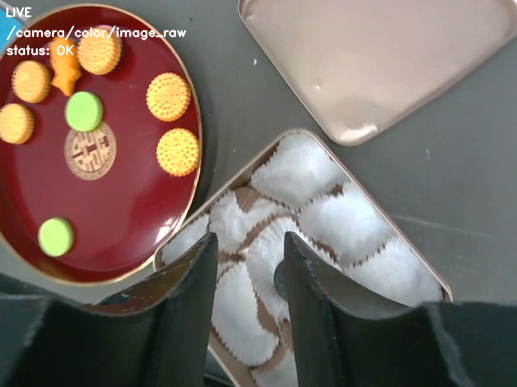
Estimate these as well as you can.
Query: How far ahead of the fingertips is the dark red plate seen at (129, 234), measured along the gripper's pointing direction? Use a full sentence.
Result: The approach depth from the fingertips to the dark red plate seen at (129, 234) is about 11.1cm.
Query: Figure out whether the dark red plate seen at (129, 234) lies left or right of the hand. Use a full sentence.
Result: With respect to the fingers, the dark red plate seen at (129, 234) is located on the left.
